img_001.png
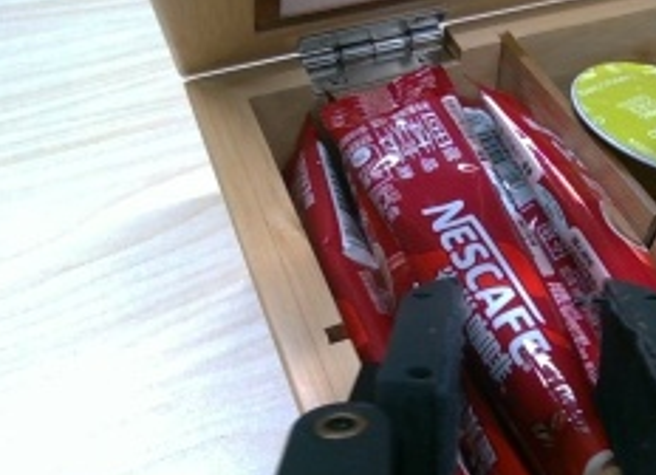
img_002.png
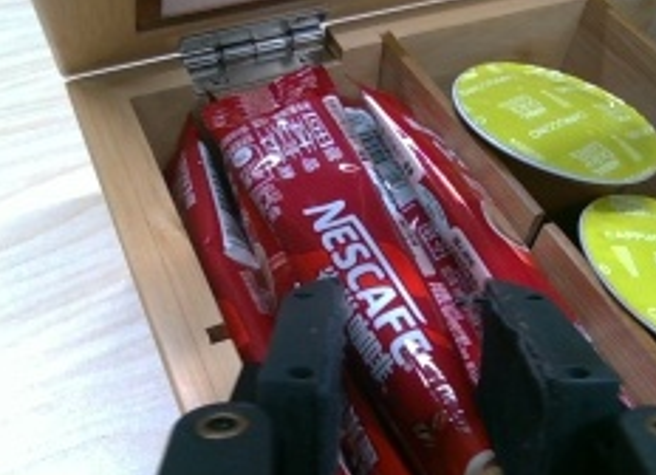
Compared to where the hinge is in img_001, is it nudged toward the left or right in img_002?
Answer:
left
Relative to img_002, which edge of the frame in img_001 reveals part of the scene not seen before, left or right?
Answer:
left
